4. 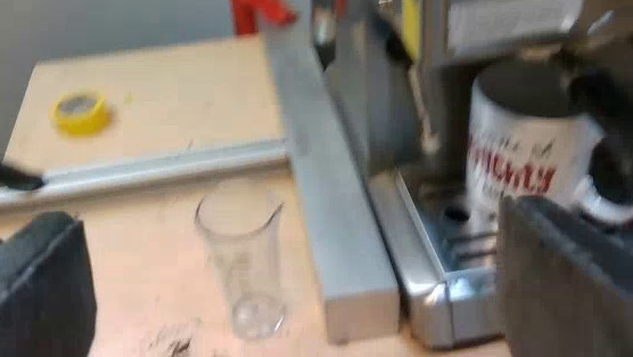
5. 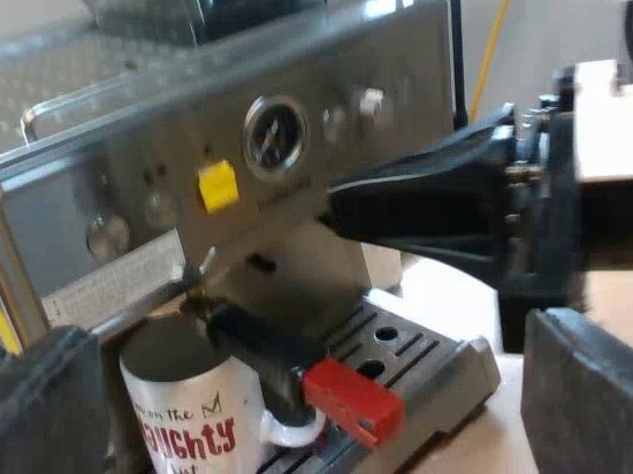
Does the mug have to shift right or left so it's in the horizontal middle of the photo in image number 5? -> right
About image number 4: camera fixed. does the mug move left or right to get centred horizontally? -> left
